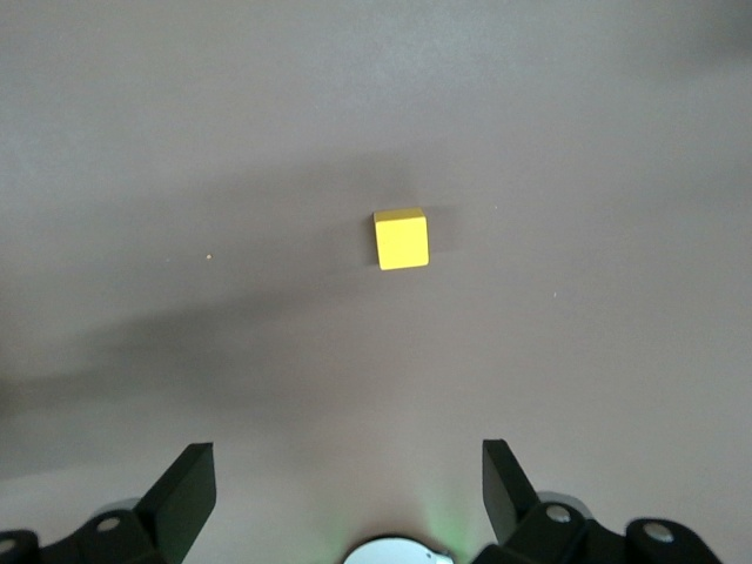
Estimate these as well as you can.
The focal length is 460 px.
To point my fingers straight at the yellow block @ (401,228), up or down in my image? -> up
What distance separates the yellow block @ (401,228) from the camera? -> 0.444 m
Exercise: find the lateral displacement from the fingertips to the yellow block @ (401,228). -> 0.035 m to the right
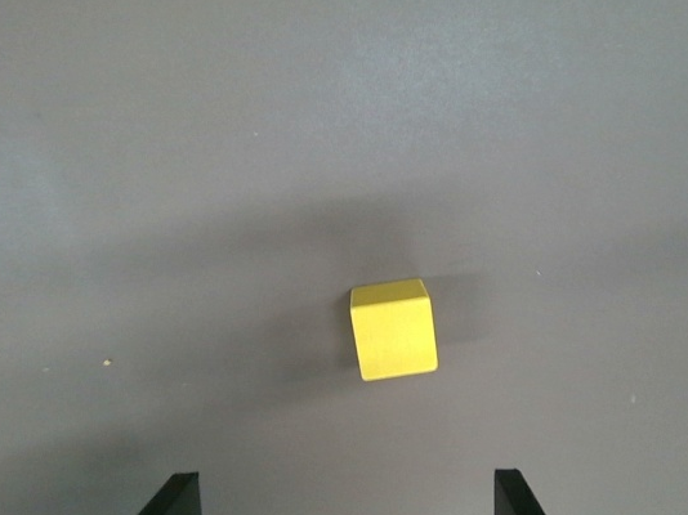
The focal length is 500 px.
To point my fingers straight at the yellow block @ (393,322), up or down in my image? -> up
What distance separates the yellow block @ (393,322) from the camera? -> 0.305 m
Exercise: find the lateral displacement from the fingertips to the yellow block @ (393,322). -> 0.020 m to the right
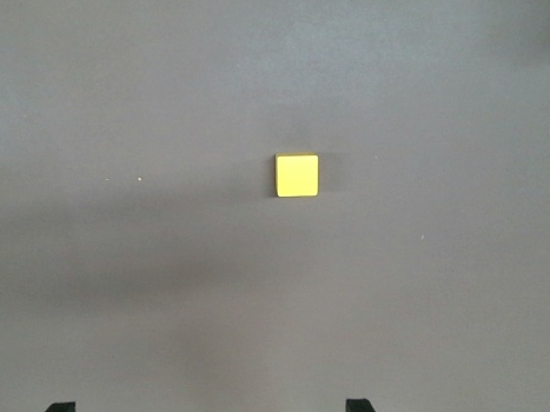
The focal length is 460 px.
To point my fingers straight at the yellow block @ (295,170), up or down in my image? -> up
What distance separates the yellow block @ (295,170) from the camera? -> 0.560 m
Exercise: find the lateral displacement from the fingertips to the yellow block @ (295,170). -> 0.080 m to the right
